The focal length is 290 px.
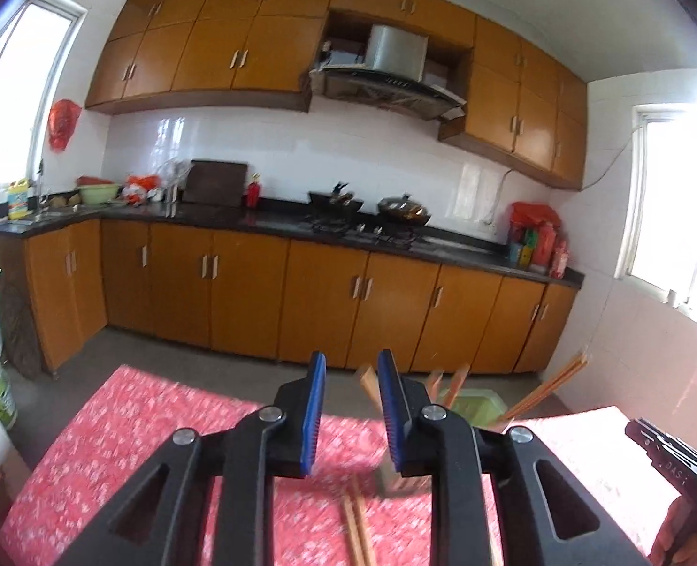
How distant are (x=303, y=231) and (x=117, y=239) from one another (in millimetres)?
1075

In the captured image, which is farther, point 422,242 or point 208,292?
point 422,242

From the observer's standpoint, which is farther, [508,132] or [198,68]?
[508,132]

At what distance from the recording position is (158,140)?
1.57 meters

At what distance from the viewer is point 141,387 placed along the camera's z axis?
369 mm

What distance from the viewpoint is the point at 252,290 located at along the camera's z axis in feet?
4.52

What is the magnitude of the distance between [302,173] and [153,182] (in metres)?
1.07

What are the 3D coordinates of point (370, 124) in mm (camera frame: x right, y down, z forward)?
(143, -1046, 1703)

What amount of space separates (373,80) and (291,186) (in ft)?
2.79

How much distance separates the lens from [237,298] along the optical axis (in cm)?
138.1

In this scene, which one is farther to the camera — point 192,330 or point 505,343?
point 505,343

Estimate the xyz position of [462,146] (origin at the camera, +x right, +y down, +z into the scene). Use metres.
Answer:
(0.769, -0.934, 1.703)

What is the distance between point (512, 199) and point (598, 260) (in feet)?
2.74

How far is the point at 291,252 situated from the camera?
1341mm

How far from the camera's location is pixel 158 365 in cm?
125.9

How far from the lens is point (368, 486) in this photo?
12.27 inches

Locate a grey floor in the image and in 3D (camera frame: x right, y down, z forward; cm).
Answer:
(165,354), at (-103.8, 39.8, 136.7)

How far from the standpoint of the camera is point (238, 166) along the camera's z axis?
1662 mm
